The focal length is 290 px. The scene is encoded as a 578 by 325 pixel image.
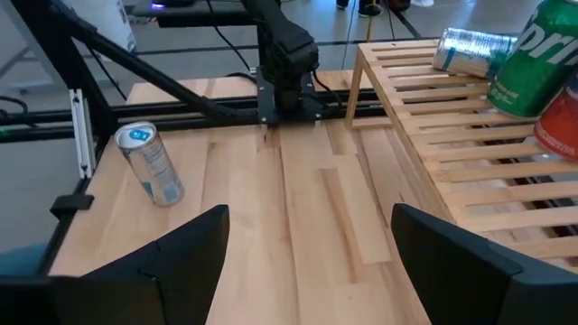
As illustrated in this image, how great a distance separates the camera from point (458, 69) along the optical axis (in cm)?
39.2

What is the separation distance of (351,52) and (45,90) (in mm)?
2341

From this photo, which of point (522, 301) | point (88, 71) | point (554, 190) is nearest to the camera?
point (522, 301)

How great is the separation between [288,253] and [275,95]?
0.304 metres

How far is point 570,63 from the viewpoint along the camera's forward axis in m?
0.277

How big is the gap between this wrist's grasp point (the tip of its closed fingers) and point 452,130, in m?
0.286

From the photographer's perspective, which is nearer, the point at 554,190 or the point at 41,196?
the point at 554,190

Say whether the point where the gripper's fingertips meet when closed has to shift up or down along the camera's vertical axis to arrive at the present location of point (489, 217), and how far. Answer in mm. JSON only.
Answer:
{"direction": "down", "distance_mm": 28}

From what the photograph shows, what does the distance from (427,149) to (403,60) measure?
18.6cm

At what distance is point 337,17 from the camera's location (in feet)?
9.627

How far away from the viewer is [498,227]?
0.800ft

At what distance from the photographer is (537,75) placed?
295 millimetres

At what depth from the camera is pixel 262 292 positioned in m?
0.373

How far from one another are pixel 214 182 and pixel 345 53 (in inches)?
88.15

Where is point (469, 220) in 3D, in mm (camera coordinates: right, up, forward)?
(158, -49, 250)

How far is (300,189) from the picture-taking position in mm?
481

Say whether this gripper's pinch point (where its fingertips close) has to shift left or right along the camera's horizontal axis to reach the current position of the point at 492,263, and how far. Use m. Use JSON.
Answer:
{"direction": "right", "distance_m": 0.034}

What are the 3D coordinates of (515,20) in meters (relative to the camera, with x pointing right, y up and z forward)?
(2.245, 1.407, 2.831)

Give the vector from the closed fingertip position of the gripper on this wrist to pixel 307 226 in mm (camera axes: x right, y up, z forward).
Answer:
(22, -74, 327)

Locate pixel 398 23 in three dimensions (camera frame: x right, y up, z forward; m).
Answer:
(1.105, 1.380, 2.839)

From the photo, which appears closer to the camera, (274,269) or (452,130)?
(452,130)

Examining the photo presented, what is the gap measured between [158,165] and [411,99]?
0.344 metres

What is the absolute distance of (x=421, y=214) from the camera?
0.305ft

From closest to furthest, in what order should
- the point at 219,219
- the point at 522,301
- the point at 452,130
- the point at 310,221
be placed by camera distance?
the point at 522,301, the point at 219,219, the point at 452,130, the point at 310,221

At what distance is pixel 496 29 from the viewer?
271.0 centimetres

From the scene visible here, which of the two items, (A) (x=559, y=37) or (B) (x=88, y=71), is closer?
(A) (x=559, y=37)

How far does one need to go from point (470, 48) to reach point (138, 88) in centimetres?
65.5
